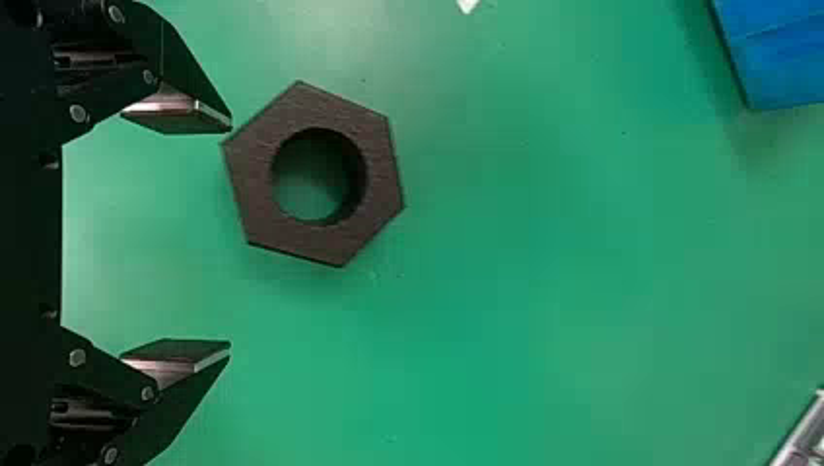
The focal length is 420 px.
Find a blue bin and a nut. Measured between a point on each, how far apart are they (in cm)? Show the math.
Blue bin: pixel (776, 49), depth ≈ 34.3 cm
Nut: pixel (381, 166), depth ≈ 23.4 cm
Gap in the image plane ≈ 33.7 cm
Depth gap = 34.3 - 23.4 = 10.9 cm
Distance = sqrt(gap in the image plane^2 + depth gap^2) = sqrt(33.7^2 + 10.9^2) = 35.4 cm
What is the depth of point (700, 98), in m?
0.378
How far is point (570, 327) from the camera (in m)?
0.353
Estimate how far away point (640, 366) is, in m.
0.386
